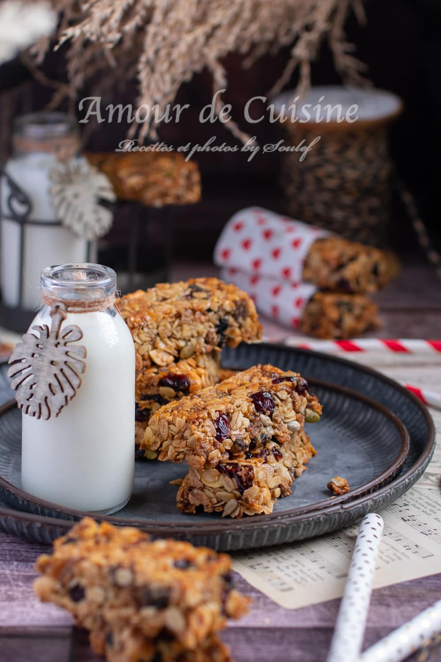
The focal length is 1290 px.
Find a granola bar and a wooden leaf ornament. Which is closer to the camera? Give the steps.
Granola bar: at (140, 584), depth ≈ 58.2 cm
Wooden leaf ornament: at (47, 367), depth ≈ 68.5 cm
Comparison: 58.2 < 68.5
Answer: granola bar
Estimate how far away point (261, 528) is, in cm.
67.6
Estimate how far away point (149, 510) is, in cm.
72.3
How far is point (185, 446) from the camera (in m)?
0.702
